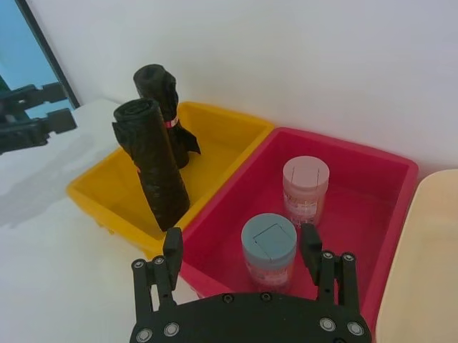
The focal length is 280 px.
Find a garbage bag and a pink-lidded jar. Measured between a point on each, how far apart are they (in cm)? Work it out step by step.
Garbage bag: at (154, 83), depth ≈ 35.0 cm
Pink-lidded jar: at (305, 173), depth ≈ 30.4 cm
Gap across the image ≈ 20.8 cm
Depth gap = 35.0 - 30.4 = 4.6 cm
Total distance = √(gap across the image² + depth gap²) = √(20.8² + 4.6²) = 21.3 cm
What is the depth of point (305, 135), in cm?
37.6
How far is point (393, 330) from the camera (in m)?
0.26
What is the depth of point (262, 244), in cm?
24.5
